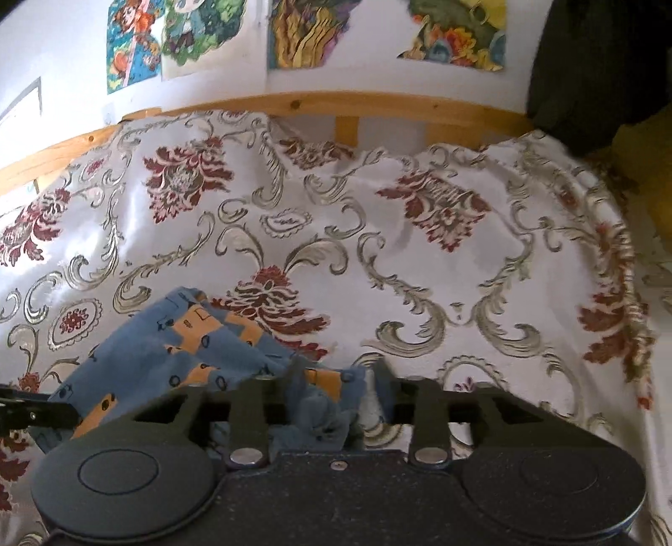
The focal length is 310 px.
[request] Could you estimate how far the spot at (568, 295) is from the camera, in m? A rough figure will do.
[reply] 0.24m
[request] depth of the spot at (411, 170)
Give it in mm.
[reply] 411mm
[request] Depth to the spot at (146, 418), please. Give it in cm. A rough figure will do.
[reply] 7cm
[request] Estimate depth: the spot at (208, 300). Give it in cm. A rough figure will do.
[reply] 30cm
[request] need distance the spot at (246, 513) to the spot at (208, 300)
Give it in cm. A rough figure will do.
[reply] 29cm
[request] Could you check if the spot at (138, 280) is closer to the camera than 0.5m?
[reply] yes
